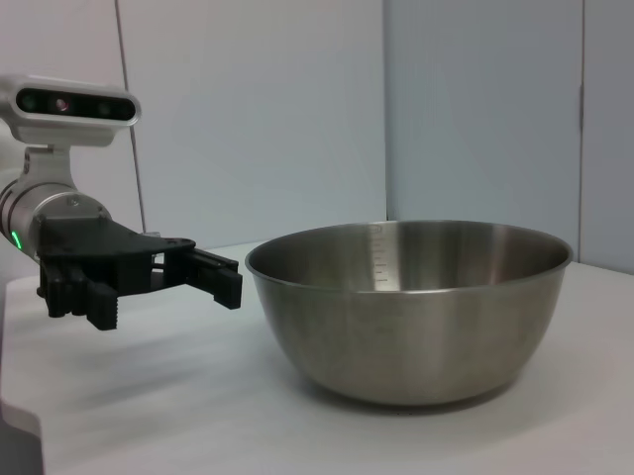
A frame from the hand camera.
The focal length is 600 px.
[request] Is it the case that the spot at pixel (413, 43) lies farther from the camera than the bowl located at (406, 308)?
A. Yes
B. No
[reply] A. Yes
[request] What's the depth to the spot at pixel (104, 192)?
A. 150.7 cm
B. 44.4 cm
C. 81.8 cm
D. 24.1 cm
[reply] C. 81.8 cm
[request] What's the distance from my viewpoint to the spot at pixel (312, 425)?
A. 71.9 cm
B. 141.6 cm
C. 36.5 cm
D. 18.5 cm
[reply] C. 36.5 cm
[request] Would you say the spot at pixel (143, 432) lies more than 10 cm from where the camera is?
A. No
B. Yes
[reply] B. Yes
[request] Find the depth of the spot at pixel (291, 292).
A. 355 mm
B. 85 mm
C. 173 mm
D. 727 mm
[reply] A. 355 mm
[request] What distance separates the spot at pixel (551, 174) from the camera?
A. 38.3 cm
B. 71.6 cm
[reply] B. 71.6 cm
